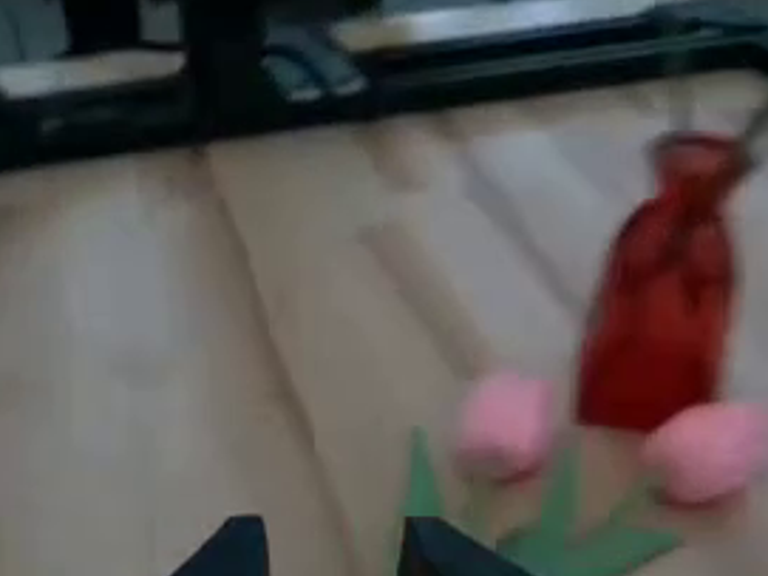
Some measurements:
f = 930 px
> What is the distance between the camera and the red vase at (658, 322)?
34 centimetres
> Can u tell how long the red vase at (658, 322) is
11 centimetres
